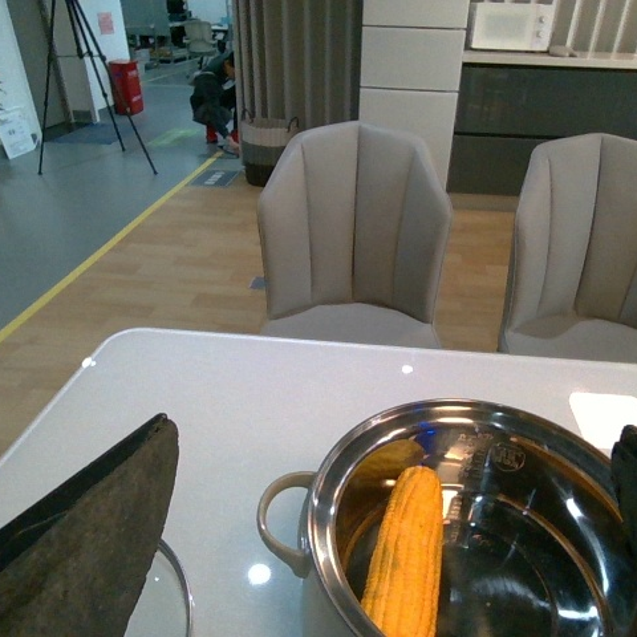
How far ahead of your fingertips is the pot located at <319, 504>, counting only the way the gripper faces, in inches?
I'd say 7.1 in.

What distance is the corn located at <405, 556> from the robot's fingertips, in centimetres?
The fingertips are 28.8 cm from the corn located at <405, 556>.

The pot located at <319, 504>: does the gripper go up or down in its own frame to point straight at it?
To aim directly at the pot located at <319, 504>, the end effector must shift, in its own frame, down.

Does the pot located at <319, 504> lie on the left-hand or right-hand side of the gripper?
The answer is left.

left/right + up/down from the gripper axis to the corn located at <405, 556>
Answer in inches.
To center the corn located at <405, 556> on the tool axis, the gripper moves 1.3 in right and 9.5 in down.

